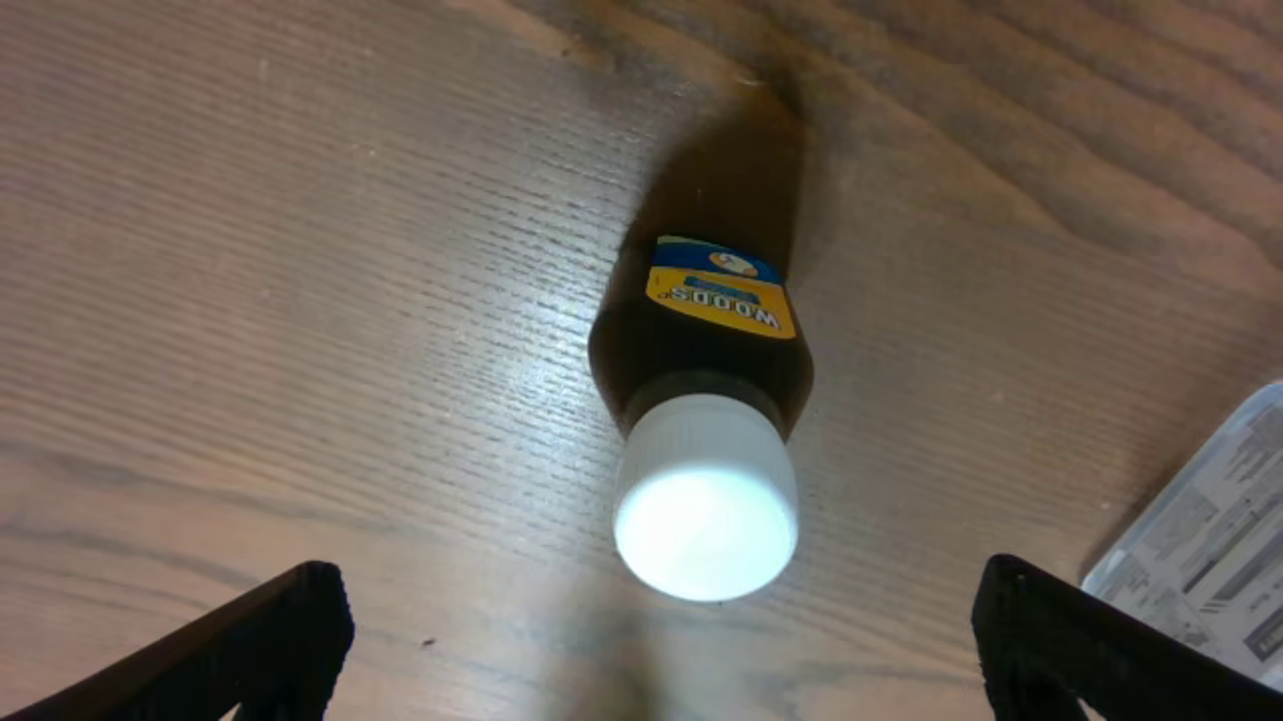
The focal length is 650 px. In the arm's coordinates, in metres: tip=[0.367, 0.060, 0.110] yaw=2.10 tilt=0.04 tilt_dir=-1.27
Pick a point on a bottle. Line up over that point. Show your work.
Bottle: at (696, 347)
Where the gripper would land: (643, 543)
Error right in the picture ≈ 0.008 m
Error up in the picture ≈ 0.018 m
Picture right, in the arm's axes = (cos(yaw), sin(yaw)) = (cos(2.10), sin(2.10)) = (-0.505, 0.863)
Picture up, in the arm's axes = (-sin(yaw), cos(yaw)) = (-0.863, -0.505)
Move = error right × picture right + error up × picture up = 0.008 × (-0.505, 0.863) + 0.018 × (-0.863, -0.505) = (-0.020, -0.002) m
Target = tip + move = (0.367, 0.060) + (-0.020, -0.002) = (0.347, 0.058) m
Length of the move = √((-0.020)² + (-0.002)²) = 0.02010 m
Lined up before the move (within 0.02 m)? 0.02010 ≥ 0.02, so no
